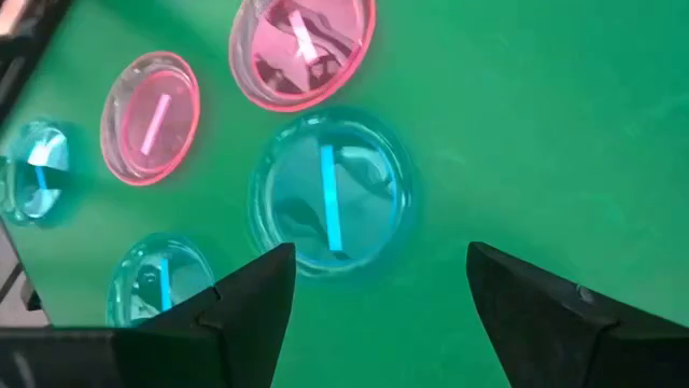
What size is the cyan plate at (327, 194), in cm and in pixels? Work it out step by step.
Real span ≈ 14.8 cm
Edge pixels: (323, 110), (337, 273)
Span in the image = √((337 - 323)² + (273 - 110)²) = 164 px
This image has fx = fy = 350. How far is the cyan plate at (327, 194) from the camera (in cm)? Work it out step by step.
Distance = focal length × real span / span in the image = 350 × 14.8 / 164 = 31.6 cm
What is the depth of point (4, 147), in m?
0.540
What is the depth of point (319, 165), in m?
0.318
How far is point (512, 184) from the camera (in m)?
0.251
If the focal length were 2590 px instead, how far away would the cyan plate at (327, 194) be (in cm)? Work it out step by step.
Distance = focal length × real span / span in the image = 2590 × 14.8 / 164 = 233.7 cm
